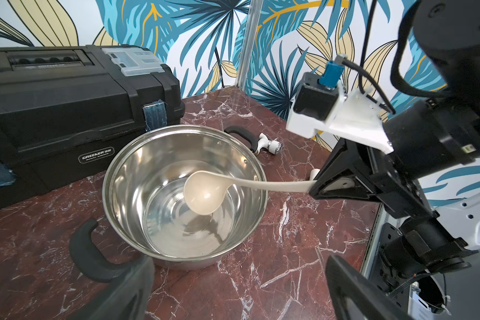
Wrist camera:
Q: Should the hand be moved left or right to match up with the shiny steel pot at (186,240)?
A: Left, I think.
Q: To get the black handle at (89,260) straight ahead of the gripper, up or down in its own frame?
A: For pointing at the black handle at (89,260), the required vertical shift in the tool frame is down.
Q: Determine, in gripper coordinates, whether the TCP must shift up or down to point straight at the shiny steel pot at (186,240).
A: For pointing at the shiny steel pot at (186,240), the required vertical shift in the end effector's frame is down.
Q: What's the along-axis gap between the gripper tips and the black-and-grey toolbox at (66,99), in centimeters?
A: Roughly 23 centimeters ahead of the tips.
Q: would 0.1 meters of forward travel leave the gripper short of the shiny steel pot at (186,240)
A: yes
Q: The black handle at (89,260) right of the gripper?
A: no
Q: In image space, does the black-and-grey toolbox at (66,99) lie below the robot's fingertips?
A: No.
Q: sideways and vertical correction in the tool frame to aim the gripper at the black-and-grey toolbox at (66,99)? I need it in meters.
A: In the tool frame, pointing the fingers straight at the black-and-grey toolbox at (66,99) calls for a shift of 0.27 meters left and 0.04 meters up.
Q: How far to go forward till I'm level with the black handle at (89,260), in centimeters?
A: That'd be 7 centimeters.
